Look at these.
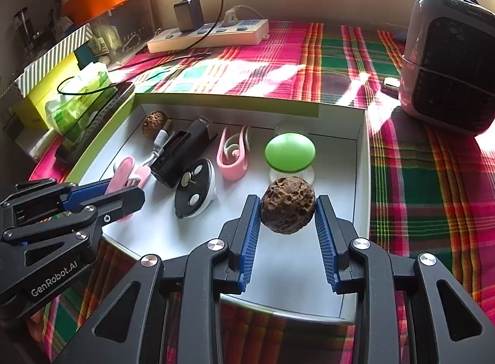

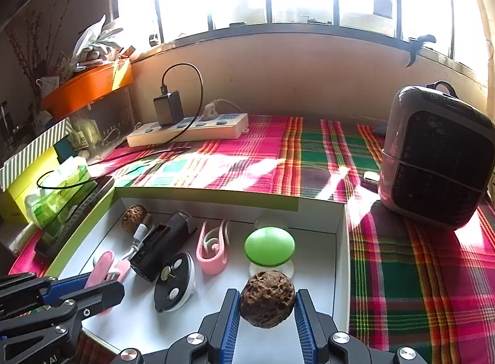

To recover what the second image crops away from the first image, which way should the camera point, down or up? down
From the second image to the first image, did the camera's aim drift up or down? down
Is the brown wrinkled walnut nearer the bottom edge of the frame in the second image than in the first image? yes
